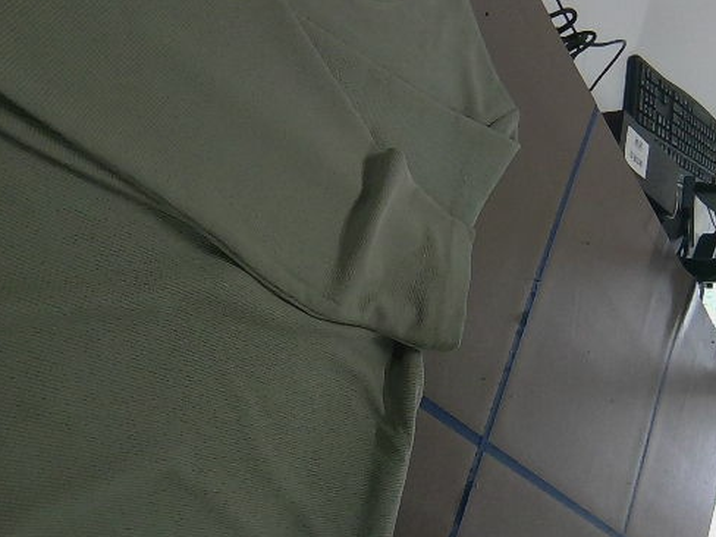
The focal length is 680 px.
Between the point at column 449, row 376 and the point at column 93, row 402, the more distant from the lens is the point at column 449, row 376.
Between the point at column 523, row 239 and the point at column 187, row 109, the more distant from the lens is the point at column 523, row 239.
